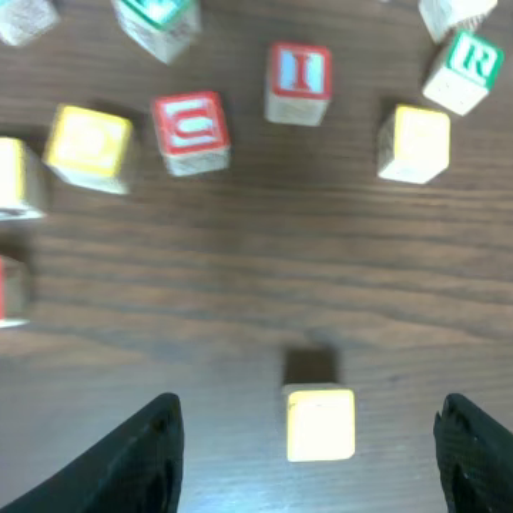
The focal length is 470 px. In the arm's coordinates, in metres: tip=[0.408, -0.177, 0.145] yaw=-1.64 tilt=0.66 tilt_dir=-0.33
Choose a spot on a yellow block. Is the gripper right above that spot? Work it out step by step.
Yellow block: pixel (321, 408)
Spot straight below the gripper: (247, 373)
Offset right in the image ≈ 0.032 m
Offset up in the image ≈ -0.014 m
Image right, in the arm's axes = (cos(yaw), sin(yaw)) = (cos(-1.64), sin(-1.64)) = (-0.069, -0.998)
Image up, in the arm's axes = (-sin(yaw), cos(yaw)) = (0.998, -0.069)
Move = offset right * image right + offset up * image up = 0.032 * (-0.069, -0.998) + (-0.014) * (0.998, -0.069) = (-0.016, -0.031) m
Target = tip + move = (0.408, -0.177) + (-0.016, -0.031) = (0.392, -0.208) m
Length of the move = sqrt((-0.016)^2 + (-0.031)^2) = 0.035 m
Lined up (within 0.02 m)? 0.035 >= 0.02, so no
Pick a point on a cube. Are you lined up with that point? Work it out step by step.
Cube: pixel (469, 59)
Spot straight below the gripper: (247, 373)
Offset right in the image ≈ 0.114 m
Offset up in the image ≈ 0.171 m
Image right, in the arm's axes = (cos(yaw), sin(yaw)) = (cos(-1.64), sin(-1.64)) = (-0.069, -0.998)
Image up, in the arm's axes = (-sin(yaw), cos(yaw)) = (0.998, -0.069)
Move = offset right * image right + offset up * image up = 0.114 * (-0.069, -0.998) + 0.171 * (0.998, -0.069) = (0.163, -0.126) m
Target = tip + move = (0.408, -0.177) + (0.163, -0.126) = (0.571, -0.303) m
Length of the move = sqrt(0.163^2 + (-0.126)^2) = 0.206 m
Lined up (within 0.02 m)? 0.206 >= 0.02, so no
